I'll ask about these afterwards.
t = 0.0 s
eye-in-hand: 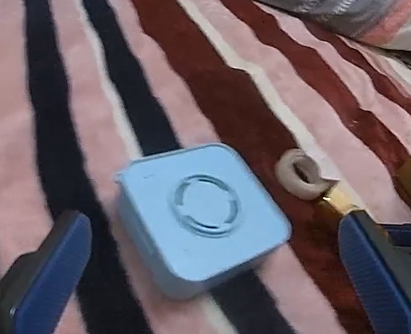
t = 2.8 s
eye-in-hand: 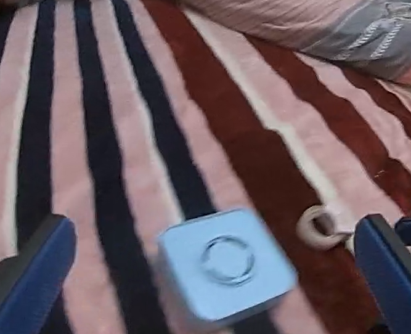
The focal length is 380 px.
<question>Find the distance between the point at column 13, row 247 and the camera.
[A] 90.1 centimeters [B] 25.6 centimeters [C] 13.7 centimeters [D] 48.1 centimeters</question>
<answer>[B]</answer>
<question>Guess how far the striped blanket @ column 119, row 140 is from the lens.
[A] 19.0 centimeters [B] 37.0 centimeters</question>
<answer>[B]</answer>
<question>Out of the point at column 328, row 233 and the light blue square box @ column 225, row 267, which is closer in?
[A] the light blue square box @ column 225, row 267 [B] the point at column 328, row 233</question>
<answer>[A]</answer>
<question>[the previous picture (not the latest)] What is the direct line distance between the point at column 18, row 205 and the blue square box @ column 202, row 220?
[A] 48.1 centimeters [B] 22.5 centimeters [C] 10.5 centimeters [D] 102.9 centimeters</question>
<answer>[C]</answer>
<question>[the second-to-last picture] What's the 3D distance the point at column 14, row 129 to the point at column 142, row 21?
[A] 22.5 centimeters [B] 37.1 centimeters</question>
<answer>[A]</answer>
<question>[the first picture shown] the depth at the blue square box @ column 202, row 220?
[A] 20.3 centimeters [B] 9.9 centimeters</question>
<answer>[A]</answer>
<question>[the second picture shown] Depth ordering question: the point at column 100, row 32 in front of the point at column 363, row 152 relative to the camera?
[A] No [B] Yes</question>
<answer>[A]</answer>
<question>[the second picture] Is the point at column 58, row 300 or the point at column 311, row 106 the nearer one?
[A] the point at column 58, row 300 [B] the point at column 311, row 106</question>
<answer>[A]</answer>
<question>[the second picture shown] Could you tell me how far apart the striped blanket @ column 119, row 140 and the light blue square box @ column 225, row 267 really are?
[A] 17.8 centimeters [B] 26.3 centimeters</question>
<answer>[A]</answer>
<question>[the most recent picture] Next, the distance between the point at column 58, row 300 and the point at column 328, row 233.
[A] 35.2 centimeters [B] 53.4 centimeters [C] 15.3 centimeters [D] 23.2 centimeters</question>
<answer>[D]</answer>
